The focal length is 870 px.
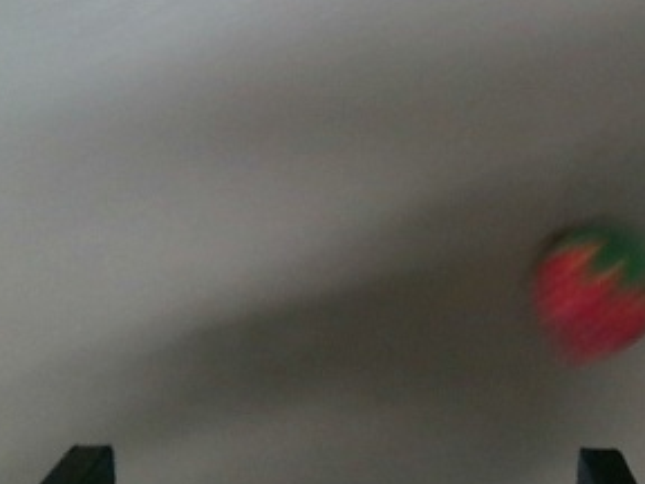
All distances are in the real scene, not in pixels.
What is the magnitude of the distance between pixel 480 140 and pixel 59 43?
10.8cm

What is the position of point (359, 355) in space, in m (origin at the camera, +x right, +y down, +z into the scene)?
(0.010, 0.030, 0.239)

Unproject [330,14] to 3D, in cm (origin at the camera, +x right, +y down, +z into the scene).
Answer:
(0.2, -5.7, 21.4)

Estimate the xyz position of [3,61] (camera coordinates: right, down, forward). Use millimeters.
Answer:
(-77, -44, 215)

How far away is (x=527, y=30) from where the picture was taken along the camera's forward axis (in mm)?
217

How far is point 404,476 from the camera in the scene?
0.818 feet

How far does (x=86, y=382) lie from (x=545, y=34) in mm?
150

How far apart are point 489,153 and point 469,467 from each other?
0.294 ft

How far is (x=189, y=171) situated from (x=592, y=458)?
0.403 feet

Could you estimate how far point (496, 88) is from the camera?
0.221 metres

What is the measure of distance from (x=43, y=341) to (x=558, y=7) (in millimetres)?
159

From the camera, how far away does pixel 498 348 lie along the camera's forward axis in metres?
0.240

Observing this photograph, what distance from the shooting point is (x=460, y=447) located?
248 millimetres

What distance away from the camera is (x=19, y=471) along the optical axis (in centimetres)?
24.4

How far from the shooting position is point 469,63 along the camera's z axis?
21.9cm

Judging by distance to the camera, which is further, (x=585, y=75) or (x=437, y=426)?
(x=437, y=426)

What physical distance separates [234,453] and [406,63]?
0.115 metres

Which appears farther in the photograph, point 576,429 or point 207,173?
point 576,429

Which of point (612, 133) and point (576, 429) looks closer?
point (612, 133)

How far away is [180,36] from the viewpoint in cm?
21.4

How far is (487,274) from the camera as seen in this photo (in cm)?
23.4
